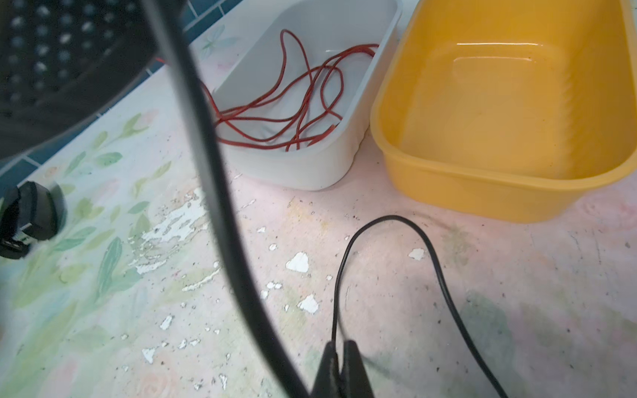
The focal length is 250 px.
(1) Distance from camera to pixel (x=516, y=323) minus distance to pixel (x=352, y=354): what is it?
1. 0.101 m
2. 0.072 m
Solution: 2. 0.072 m
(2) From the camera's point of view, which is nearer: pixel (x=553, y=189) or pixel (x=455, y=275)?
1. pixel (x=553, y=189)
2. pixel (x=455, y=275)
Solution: 1. pixel (x=553, y=189)
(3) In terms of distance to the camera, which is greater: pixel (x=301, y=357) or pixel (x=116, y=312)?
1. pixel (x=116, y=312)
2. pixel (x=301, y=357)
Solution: 1. pixel (x=116, y=312)
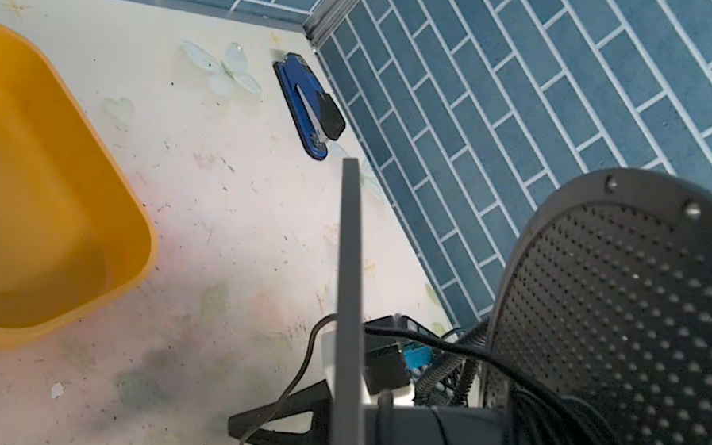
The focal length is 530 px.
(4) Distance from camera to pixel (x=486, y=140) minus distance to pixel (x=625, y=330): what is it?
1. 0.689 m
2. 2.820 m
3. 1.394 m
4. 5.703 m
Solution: 1. 0.689 m
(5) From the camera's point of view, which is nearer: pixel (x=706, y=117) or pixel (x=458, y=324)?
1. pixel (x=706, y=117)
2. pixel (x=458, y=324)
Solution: 1. pixel (x=706, y=117)
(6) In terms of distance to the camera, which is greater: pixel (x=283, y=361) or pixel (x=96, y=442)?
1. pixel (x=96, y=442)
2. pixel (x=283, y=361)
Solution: 2. pixel (x=283, y=361)
